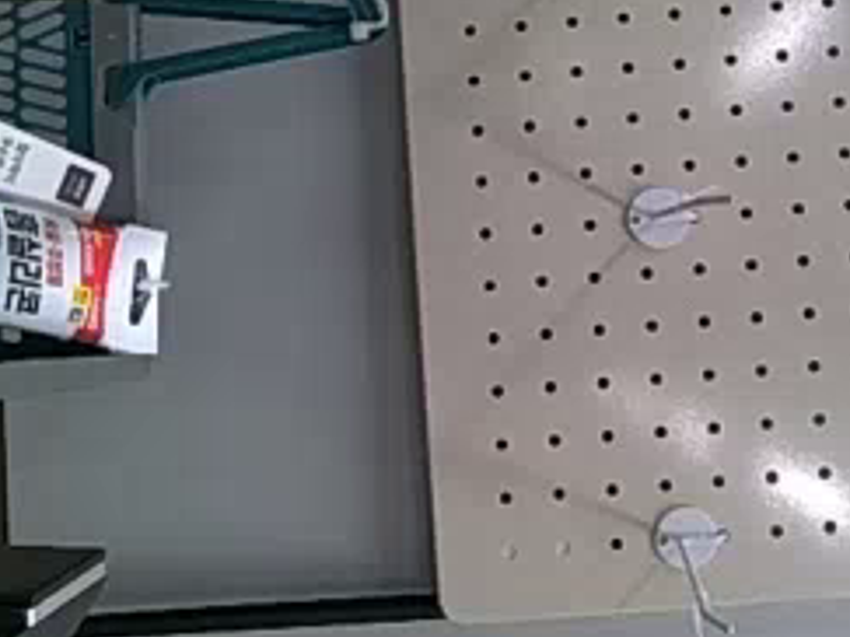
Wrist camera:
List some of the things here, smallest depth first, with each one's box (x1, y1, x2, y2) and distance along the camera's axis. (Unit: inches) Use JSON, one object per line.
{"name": "white round hook", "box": [654, 508, 728, 570], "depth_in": 16.0}
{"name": "white round hook", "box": [626, 189, 700, 252], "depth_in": 16.4}

